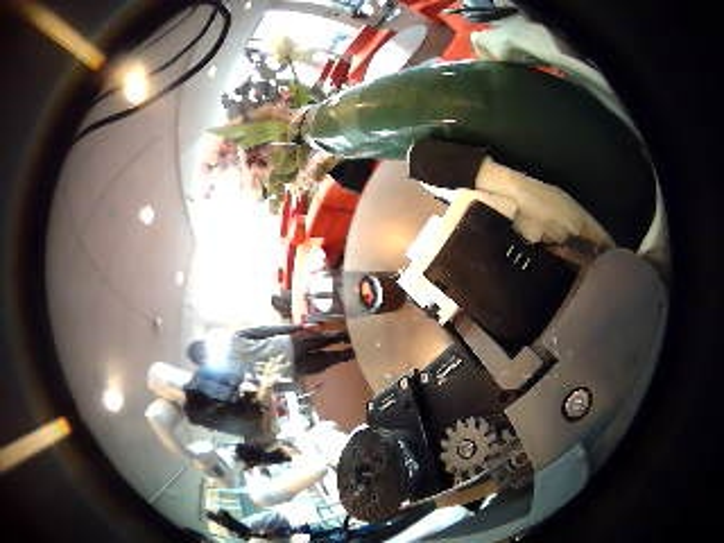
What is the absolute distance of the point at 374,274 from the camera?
435 millimetres

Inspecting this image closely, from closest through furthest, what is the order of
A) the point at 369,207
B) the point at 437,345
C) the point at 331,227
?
the point at 437,345 → the point at 369,207 → the point at 331,227

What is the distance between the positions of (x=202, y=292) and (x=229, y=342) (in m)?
4.487

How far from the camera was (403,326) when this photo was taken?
0.451 m

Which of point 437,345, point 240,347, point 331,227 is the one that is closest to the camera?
point 437,345

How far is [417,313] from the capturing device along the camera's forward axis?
416mm

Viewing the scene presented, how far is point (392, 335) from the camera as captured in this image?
488mm

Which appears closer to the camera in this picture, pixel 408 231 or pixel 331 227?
pixel 408 231

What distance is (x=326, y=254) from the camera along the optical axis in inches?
88.75

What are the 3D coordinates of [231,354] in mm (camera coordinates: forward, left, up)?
(1007, 922, -641)

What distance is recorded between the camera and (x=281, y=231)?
193.40 inches

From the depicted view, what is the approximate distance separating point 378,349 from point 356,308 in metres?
0.233

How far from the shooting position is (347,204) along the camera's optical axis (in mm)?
1597

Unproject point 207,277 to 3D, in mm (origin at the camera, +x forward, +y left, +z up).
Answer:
(3944, 4307, -268)

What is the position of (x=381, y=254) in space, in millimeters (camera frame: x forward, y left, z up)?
(553, -82, 44)

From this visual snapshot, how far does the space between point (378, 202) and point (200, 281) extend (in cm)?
564.1

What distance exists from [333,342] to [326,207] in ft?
4.154

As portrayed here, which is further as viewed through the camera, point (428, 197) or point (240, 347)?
point (240, 347)

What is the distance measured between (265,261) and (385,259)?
17.420ft

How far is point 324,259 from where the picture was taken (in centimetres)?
184.9

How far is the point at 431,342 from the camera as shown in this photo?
371 millimetres

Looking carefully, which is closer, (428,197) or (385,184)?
(428,197)

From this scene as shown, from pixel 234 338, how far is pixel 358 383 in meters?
1.617
